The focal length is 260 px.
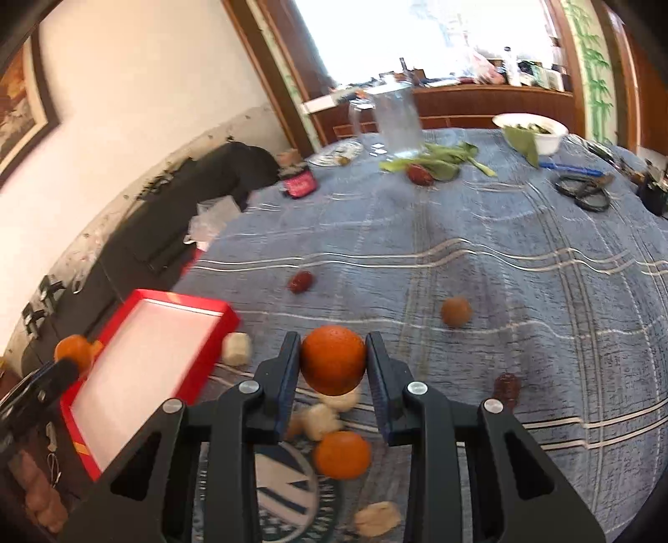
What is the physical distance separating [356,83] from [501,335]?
4.423ft

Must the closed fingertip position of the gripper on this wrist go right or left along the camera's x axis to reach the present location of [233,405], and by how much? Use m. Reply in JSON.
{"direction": "left", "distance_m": 0.030}

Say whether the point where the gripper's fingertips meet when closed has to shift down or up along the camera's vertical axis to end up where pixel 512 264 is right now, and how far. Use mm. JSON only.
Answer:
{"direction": "up", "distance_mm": 48}

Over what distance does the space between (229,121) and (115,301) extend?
119.5cm

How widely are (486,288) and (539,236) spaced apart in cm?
10.5

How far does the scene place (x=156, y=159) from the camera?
1.035m

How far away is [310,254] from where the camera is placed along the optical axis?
1.026 ft

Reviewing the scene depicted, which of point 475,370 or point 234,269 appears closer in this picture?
point 475,370

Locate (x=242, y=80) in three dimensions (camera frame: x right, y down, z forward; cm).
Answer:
(-57.1, -127.2, 123.9)

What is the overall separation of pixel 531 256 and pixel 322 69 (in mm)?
1428

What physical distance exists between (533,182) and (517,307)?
0.242 meters

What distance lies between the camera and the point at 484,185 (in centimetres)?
29.4

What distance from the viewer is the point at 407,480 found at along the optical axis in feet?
0.363

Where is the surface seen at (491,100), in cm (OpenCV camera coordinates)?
(54.0, -59.0, 58.5)

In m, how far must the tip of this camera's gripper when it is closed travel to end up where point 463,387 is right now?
0.094

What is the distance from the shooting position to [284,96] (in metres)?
1.231

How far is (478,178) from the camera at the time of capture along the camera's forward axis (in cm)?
31.2

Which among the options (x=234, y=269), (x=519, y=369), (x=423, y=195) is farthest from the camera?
(x=234, y=269)

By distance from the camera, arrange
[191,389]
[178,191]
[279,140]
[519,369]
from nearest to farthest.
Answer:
[519,369] < [191,389] < [178,191] < [279,140]

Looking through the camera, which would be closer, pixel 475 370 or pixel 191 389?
pixel 475 370

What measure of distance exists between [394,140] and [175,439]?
472mm

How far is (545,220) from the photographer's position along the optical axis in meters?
0.198

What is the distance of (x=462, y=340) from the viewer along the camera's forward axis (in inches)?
6.55

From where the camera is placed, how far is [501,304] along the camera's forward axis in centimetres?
15.8

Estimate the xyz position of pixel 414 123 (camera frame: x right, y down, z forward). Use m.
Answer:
(0.143, -0.259, 0.365)

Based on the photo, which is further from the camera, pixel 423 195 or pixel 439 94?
pixel 439 94

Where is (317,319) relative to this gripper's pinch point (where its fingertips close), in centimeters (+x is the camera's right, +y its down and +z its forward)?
(-1.4, 0.3, 10.4)
